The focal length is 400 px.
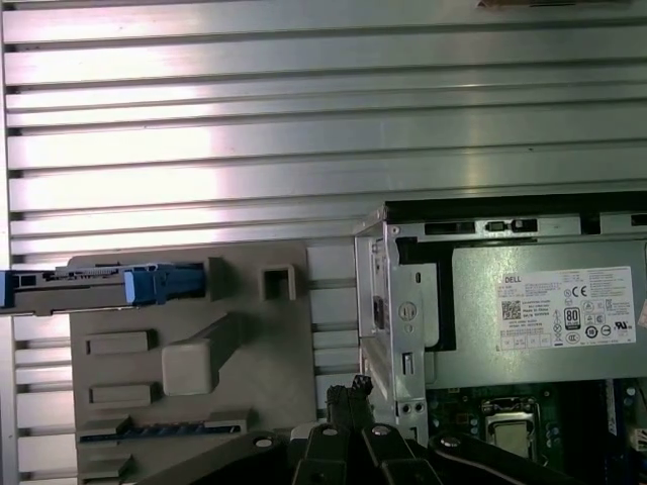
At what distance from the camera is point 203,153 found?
376mm

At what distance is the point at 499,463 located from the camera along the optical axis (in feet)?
0.321

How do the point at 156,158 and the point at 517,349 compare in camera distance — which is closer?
the point at 517,349

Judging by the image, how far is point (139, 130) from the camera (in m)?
0.375

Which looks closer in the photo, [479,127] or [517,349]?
[517,349]

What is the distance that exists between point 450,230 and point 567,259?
2.78 inches

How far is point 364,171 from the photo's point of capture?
37.8 centimetres

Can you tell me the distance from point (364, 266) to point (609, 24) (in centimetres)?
33.9

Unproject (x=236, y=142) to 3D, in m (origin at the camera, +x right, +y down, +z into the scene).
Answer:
(-0.083, -0.098, 0.376)

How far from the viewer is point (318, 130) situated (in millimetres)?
378

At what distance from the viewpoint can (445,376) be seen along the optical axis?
21.6cm

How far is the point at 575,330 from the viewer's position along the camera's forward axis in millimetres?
218

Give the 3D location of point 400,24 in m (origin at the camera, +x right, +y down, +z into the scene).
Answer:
(0.074, -0.214, 0.382)

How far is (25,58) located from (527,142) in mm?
485

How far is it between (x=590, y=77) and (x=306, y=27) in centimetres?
28.1

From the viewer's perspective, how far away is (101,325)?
1.183 feet

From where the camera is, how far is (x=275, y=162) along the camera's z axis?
377 mm

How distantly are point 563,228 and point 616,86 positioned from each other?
0.279 m

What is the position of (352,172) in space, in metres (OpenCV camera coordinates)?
(0.027, -0.071, 0.378)

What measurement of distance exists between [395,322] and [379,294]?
12.3 cm

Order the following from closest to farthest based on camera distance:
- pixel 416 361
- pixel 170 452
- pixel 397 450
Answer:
pixel 397 450 → pixel 416 361 → pixel 170 452

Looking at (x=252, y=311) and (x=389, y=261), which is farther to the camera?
(x=252, y=311)

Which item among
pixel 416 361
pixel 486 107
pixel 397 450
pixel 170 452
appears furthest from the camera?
pixel 486 107
